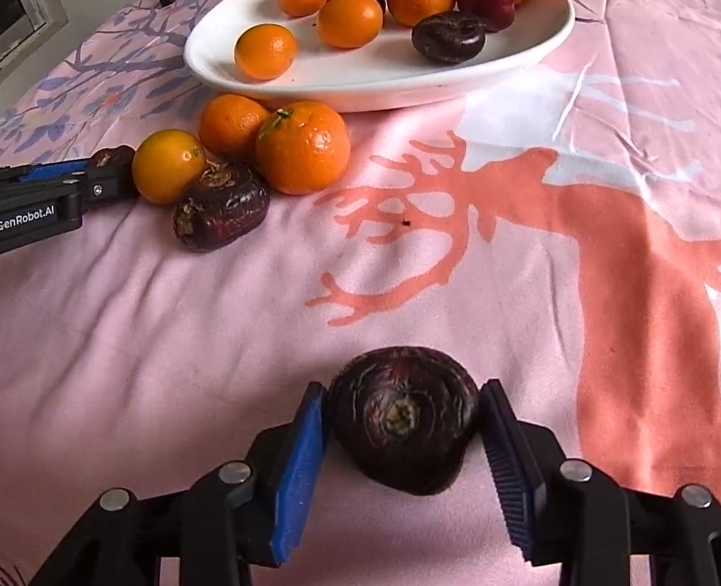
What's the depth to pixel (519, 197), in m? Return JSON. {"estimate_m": 0.159}
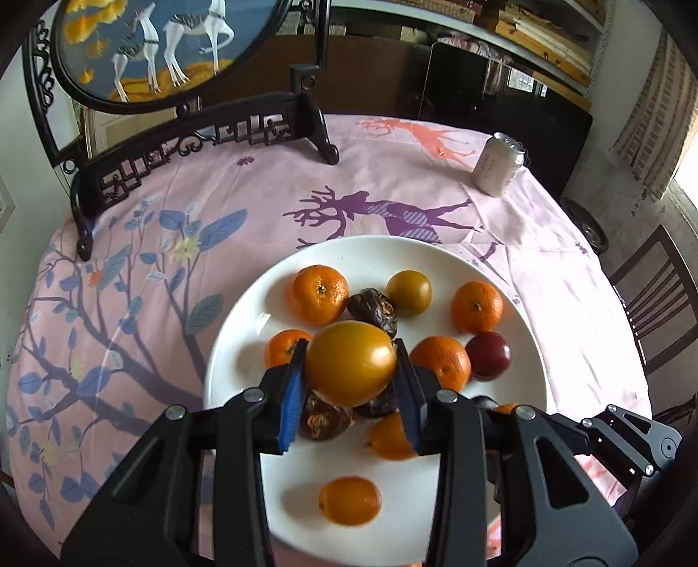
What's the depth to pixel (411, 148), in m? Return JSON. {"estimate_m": 0.407}
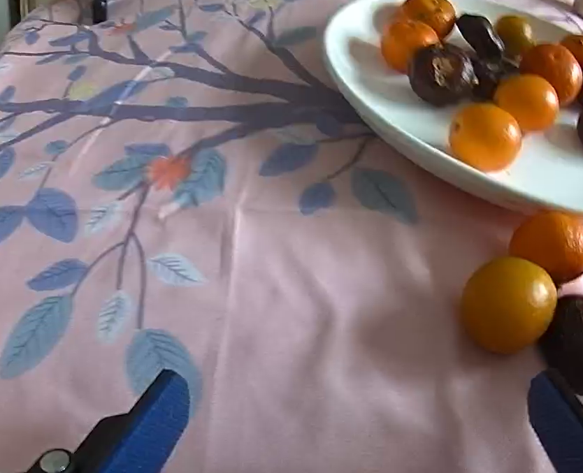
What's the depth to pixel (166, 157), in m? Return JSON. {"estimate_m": 0.224}
